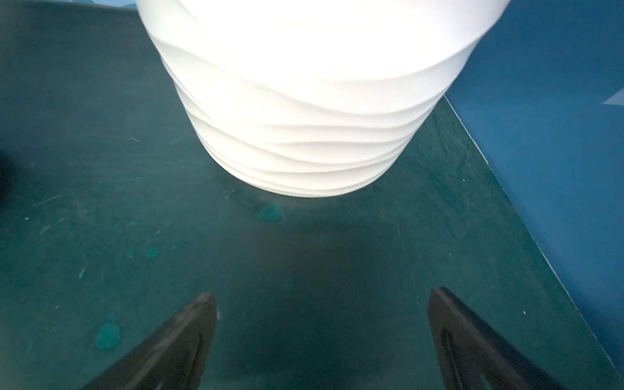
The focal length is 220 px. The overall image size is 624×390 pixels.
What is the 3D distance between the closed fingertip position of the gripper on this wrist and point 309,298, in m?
0.06

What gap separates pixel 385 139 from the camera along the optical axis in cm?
12.7

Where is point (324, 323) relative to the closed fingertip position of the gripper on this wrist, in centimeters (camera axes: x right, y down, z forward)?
(0.3, 3.7, 5.3)

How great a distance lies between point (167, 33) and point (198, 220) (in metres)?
0.12

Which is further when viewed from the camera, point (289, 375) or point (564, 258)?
point (564, 258)

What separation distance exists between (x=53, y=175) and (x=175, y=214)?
0.10 m

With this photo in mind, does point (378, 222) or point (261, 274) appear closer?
point (261, 274)

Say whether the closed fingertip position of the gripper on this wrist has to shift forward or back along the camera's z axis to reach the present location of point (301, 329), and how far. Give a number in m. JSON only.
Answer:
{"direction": "forward", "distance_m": 0.049}

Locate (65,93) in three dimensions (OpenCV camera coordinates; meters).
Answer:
(-0.242, -0.083, 0.213)

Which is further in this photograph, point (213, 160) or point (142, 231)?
point (213, 160)

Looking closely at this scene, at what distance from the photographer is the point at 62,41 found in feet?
0.82

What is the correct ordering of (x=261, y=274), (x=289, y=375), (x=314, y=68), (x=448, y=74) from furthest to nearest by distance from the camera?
(x=261, y=274) > (x=289, y=375) > (x=448, y=74) > (x=314, y=68)

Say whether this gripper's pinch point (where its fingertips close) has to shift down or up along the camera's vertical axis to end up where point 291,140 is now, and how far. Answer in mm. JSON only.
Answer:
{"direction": "up", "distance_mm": 72}

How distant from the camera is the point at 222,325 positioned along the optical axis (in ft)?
0.46

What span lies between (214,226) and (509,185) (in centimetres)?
30.2

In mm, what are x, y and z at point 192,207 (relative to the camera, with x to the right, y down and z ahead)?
(-95, 17, 174)

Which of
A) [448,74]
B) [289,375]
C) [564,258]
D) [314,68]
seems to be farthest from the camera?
[564,258]

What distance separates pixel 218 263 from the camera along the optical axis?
15.7 cm

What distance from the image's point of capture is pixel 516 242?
20.1cm

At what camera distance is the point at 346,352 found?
0.14 meters

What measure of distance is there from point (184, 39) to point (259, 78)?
3.2 cm

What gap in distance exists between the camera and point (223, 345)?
13.4cm

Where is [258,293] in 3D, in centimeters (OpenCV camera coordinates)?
(-3.7, 7.0, 15.1)

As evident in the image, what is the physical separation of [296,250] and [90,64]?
293 mm

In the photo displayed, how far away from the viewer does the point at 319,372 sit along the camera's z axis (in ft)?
0.44

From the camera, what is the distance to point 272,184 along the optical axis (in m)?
0.15

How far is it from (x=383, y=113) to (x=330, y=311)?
12.4 cm
